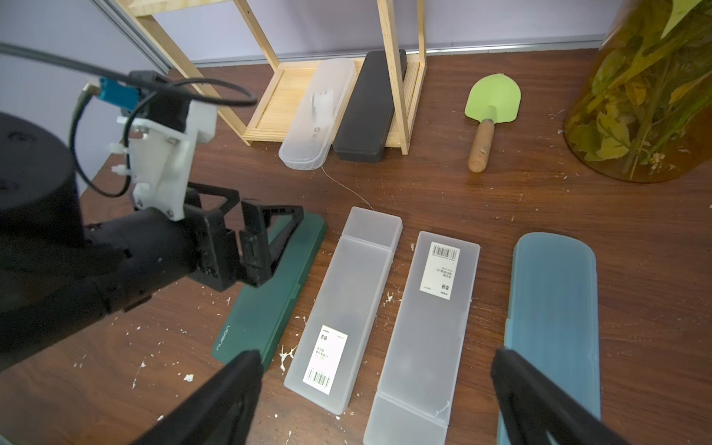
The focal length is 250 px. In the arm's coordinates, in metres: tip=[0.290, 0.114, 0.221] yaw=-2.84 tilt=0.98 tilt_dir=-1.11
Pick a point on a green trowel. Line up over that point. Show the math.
Green trowel: at (495, 95)
Where the gripper would land: (410, 368)
Gap right in the picture ~ 0.156 m
Gap up in the picture ~ 0.346 m
Picture right, in the arm's axes = (cos(yaw), sin(yaw)) = (cos(-2.84), sin(-2.84)) = (-0.955, -0.297)
Picture up, in the arm's axes = (-sin(yaw), cos(yaw)) = (0.297, -0.955)
Move = gap right * picture right + gap up * picture up = 0.156 * (-0.955, -0.297) + 0.346 * (0.297, -0.955) = (-0.046, -0.377) m
Target = tip + move = (0.290, 0.114) + (-0.046, -0.377) = (0.244, -0.263) m
Distance to move = sqrt((-0.046)**2 + (-0.377)**2) = 0.380 m
Lined up before moving (within 0.02 m)? 0.380 >= 0.02, so no
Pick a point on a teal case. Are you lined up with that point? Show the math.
Teal case: at (552, 319)
Where the gripper would land: (410, 368)
Gap right in the picture ~ 0.142 m
Gap up in the picture ~ 0.041 m
Picture right, in the arm's axes = (cos(yaw), sin(yaw)) = (cos(-2.84), sin(-2.84)) = (-0.955, -0.297)
Picture up, in the arm's axes = (-sin(yaw), cos(yaw)) = (0.297, -0.955)
Move = gap right * picture right + gap up * picture up = 0.142 * (-0.955, -0.297) + 0.041 * (0.297, -0.955) = (-0.123, -0.081) m
Target = tip + move = (0.290, 0.114) + (-0.123, -0.081) = (0.167, 0.033) m
Distance to move = sqrt((-0.123)**2 + (-0.081)**2) = 0.147 m
Lined up (within 0.02 m)? 0.147 >= 0.02, so no
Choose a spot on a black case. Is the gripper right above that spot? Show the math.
Black case: at (359, 141)
Where the gripper would land: (410, 368)
Gap right in the picture ~ -0.049 m
Gap up in the picture ~ 0.269 m
Picture right, in the arm's axes = (cos(yaw), sin(yaw)) = (cos(-2.84), sin(-2.84)) = (-0.955, -0.297)
Picture up, in the arm's axes = (-sin(yaw), cos(yaw)) = (0.297, -0.955)
Move = gap right * picture right + gap up * picture up = -0.049 * (-0.955, -0.297) + 0.269 * (0.297, -0.955) = (0.127, -0.242) m
Target = tip + move = (0.290, 0.114) + (0.127, -0.242) = (0.417, -0.128) m
Distance to move = sqrt(0.127**2 + (-0.242)**2) = 0.273 m
Lined up (within 0.02 m)? 0.273 >= 0.02, so no
